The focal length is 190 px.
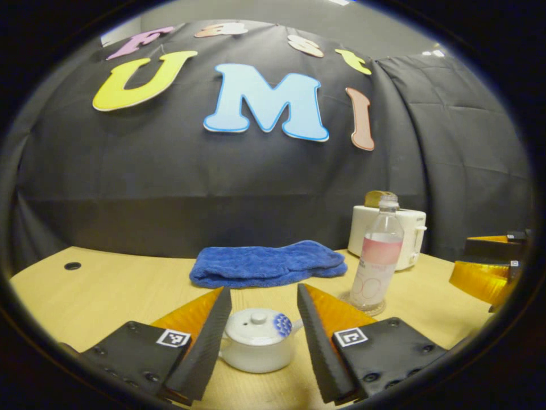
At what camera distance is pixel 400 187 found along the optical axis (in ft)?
2.140

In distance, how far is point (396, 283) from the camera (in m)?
0.303

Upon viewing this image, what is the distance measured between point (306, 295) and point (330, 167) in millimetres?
520

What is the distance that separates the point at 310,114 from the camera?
20.52 inches

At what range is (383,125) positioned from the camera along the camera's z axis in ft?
2.071

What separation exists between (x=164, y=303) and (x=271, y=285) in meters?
0.213

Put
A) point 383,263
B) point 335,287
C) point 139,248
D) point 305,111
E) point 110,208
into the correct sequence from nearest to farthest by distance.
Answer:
point 383,263, point 335,287, point 110,208, point 139,248, point 305,111

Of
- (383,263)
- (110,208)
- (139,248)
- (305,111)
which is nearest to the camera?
(383,263)

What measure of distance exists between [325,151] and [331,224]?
0.271 metres

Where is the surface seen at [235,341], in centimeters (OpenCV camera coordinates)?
(-3.1, 13.8, 11.5)

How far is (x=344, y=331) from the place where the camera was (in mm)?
62

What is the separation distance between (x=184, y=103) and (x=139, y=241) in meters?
0.468

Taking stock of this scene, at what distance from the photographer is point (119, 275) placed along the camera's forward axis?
10.57 inches

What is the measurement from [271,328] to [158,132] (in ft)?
1.758

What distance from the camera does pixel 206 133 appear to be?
17.15 inches

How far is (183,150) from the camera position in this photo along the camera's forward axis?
16.48 inches

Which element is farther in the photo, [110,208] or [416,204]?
[416,204]

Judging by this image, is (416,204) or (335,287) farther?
(416,204)

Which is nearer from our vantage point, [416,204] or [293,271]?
[293,271]

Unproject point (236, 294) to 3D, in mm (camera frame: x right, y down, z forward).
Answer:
(-67, 192, 300)

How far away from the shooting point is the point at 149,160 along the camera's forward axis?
0.387 meters

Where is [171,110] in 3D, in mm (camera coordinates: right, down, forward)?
(-283, -312, 393)

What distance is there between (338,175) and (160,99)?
0.632 metres
